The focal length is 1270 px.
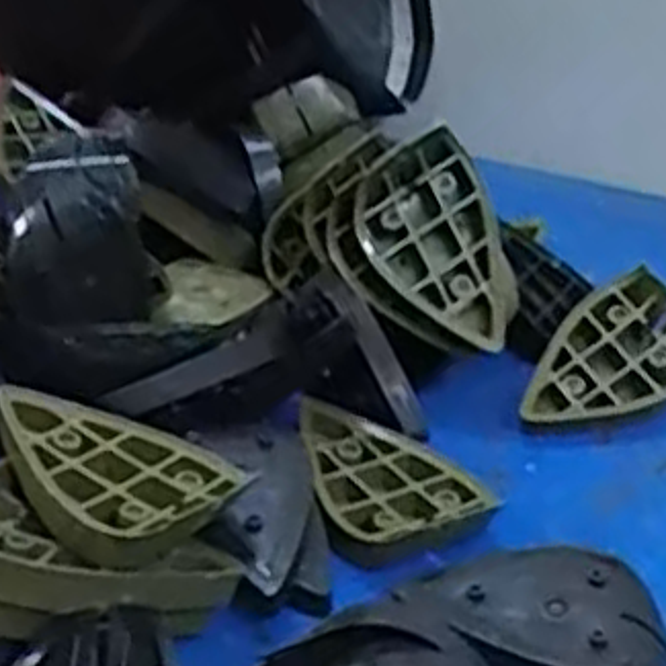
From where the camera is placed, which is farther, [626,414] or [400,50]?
[400,50]

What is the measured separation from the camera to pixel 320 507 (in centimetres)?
63.5

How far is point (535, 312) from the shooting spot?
80.9cm

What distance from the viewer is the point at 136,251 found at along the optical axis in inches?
29.17

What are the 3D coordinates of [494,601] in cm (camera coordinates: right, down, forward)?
(7.4, 12.3, 58.4)

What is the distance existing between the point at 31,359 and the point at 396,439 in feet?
0.670

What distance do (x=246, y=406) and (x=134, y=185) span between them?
7.29 inches

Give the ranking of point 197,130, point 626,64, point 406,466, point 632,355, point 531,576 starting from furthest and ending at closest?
1. point 626,64
2. point 197,130
3. point 632,355
4. point 406,466
5. point 531,576

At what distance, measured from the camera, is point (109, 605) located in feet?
1.806

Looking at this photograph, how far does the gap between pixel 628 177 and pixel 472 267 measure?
312 mm

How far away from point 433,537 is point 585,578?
82 millimetres

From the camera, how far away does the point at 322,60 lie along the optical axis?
36.94 inches

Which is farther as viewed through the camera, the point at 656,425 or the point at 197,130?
the point at 197,130

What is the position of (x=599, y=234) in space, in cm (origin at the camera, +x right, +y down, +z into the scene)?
(19.6, -7.2, 93.8)

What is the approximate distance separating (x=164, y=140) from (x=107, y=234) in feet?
0.416

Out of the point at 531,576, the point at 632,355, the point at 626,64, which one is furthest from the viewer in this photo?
the point at 626,64

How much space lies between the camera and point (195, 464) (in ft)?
1.962

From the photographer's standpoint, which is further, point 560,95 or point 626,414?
point 560,95

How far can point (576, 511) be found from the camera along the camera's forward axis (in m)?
0.674

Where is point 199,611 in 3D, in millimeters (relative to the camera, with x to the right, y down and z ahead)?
(-61, 127, 575)

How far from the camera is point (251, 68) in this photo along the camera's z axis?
2.926ft

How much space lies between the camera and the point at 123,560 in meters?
0.554

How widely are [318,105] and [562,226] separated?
0.199 m
